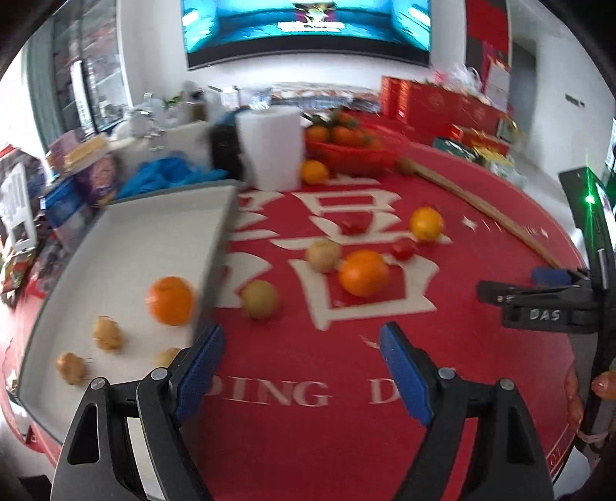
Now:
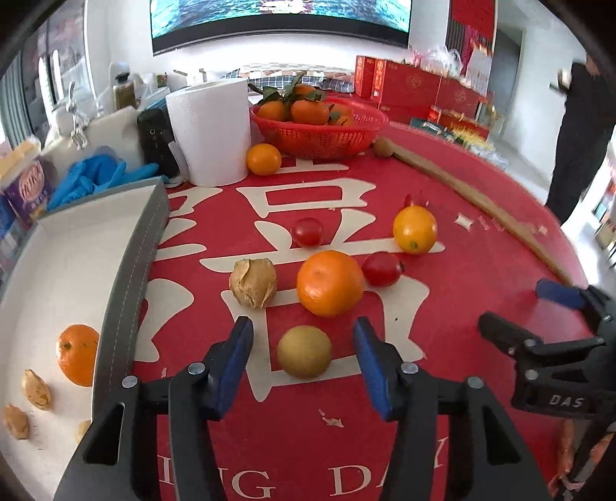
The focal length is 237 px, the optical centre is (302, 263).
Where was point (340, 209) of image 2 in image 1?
[373, 211]
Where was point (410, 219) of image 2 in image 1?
[423, 218]
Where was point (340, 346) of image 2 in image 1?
[376, 297]
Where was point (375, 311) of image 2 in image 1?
[399, 277]
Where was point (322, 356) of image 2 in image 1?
[365, 295]
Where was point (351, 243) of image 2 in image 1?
[382, 234]
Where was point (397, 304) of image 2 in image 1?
[414, 273]
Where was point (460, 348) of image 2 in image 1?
[463, 307]
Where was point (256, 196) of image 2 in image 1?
[310, 199]
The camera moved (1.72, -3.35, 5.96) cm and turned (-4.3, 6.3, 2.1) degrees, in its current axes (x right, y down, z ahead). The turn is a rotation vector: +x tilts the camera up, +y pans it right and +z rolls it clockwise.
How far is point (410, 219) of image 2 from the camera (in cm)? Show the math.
Match in image 1: (423, 218)
Lens distortion: too large to triangulate
Depth ≈ 14.4 cm
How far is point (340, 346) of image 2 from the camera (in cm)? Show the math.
Match in image 1: (376, 297)
Lens distortion: small
Without the rotation = (376, 297) rotated by (4.3, -6.3, -2.1) degrees = (349, 276)
Parallax in y = 276 - 346 = -70 px
Pixels from centre = 276 - 263 = 13 px
Depth = (focal length × move down - pixels from centre × move ahead) / parallax = (237 × (-3.35) - 13 × 5.96) / (-70) = (-793.95 - 77.48) / (-70) = -871.43 / (-70) = 12.4 cm
